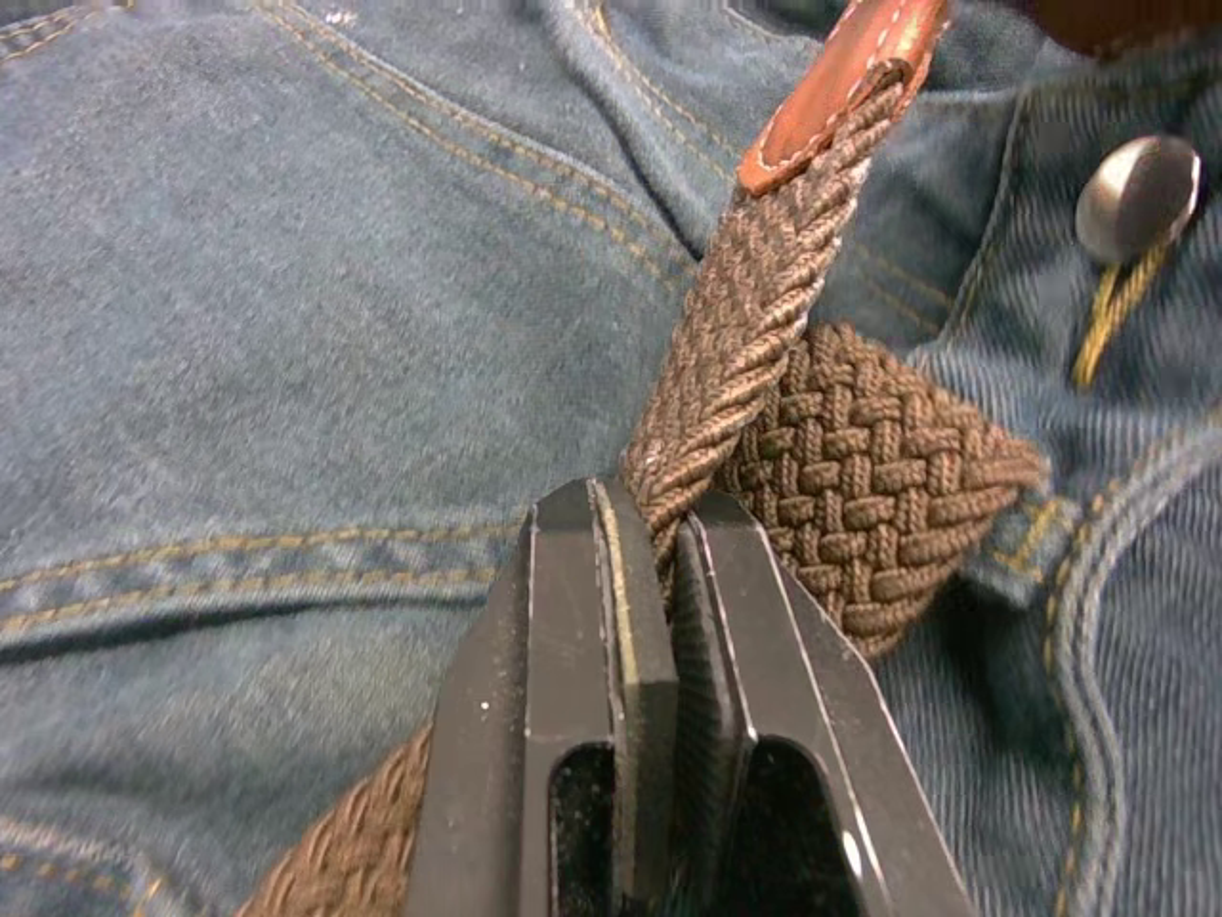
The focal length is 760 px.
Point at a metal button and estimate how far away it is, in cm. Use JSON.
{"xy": [1138, 201], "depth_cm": 10.6}
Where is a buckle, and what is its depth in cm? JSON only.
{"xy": [631, 765], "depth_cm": 6.1}
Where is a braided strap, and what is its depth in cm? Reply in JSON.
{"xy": [871, 476], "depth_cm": 8.4}
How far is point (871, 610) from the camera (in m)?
0.08
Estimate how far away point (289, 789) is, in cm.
8.7
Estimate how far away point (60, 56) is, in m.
0.17
